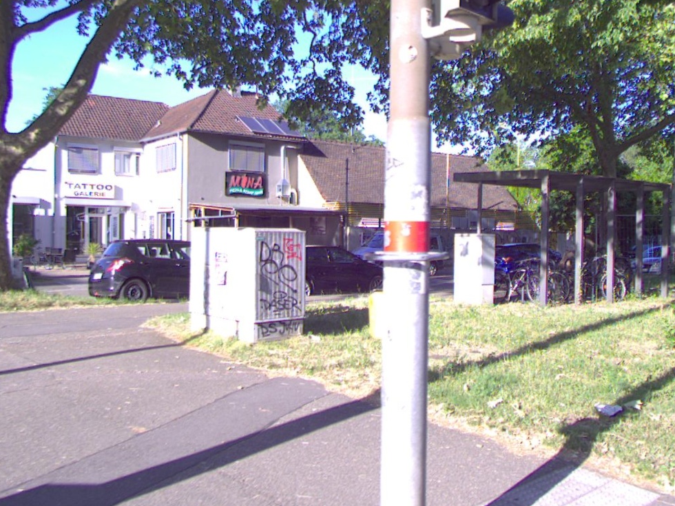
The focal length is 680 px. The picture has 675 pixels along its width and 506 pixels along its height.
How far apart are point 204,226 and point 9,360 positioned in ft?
9.35

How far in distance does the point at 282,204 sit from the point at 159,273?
21.7 metres

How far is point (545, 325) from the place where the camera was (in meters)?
10.3

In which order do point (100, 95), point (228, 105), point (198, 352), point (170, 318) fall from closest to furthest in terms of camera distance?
point (198, 352) < point (170, 318) < point (228, 105) < point (100, 95)

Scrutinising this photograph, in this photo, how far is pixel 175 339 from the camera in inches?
350

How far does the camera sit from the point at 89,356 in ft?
25.0

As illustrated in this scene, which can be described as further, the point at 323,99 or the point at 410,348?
the point at 323,99

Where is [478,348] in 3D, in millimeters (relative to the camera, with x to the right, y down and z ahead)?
(1769, 1159, 8599)

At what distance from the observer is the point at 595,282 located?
15375mm

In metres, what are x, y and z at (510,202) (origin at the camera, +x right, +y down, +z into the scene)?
(11.12, -3.11, 44.04)

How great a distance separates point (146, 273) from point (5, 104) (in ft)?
14.0

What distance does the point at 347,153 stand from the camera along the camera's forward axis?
129 ft

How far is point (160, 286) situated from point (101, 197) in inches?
1006

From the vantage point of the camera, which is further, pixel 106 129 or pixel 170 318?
pixel 106 129

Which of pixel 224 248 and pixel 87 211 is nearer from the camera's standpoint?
pixel 224 248

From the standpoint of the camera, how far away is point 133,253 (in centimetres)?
1456

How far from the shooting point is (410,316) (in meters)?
10.7

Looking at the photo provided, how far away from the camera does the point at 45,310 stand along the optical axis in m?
12.6

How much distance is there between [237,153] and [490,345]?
27903 mm

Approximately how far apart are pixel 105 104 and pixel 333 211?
57.8 feet

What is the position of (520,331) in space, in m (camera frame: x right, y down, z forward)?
(2.57, 1.06, 9.64)

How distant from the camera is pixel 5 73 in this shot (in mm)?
13723

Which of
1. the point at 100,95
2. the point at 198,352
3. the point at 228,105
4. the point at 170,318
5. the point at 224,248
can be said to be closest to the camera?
the point at 198,352
